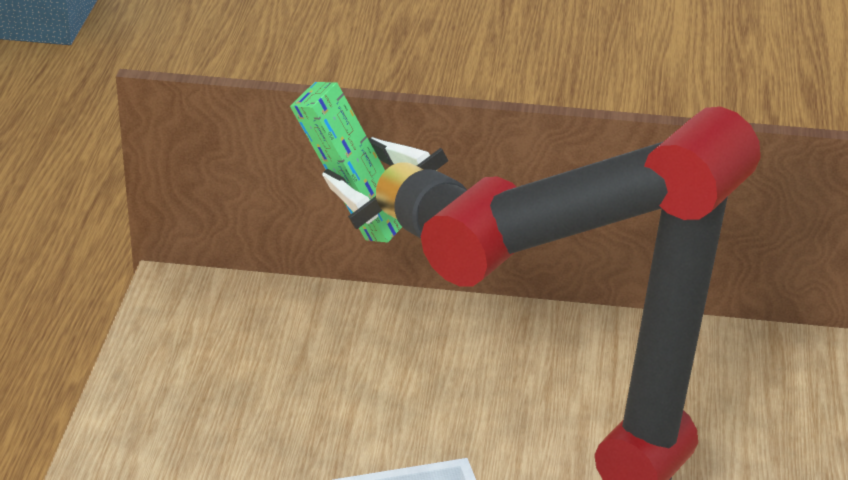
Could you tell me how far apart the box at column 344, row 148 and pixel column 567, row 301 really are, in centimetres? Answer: 55cm
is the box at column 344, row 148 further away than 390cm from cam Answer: nope
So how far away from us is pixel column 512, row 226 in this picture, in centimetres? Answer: 179cm
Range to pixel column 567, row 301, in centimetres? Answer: 247cm
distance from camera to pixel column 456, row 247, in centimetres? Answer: 179cm
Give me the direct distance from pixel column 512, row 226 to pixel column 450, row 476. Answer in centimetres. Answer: 28cm
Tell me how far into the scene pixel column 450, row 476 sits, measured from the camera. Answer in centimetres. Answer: 189cm
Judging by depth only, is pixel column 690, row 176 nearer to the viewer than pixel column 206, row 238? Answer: yep
